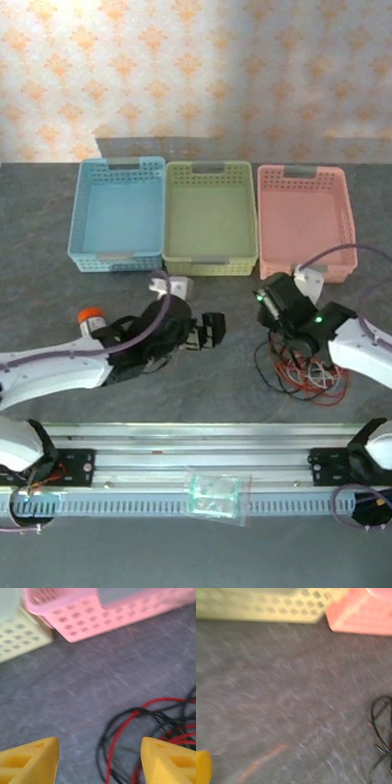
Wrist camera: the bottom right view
forward reach from the gripper tips to the green basket seen at (242, 602) ... 14.1 centimetres
lateral move to align with the green basket seen at (242, 602) ... left: 5.9 centimetres
the green basket seen at (242, 602) height off gripper centerline, wrist view ... up: 6.8 centimetres
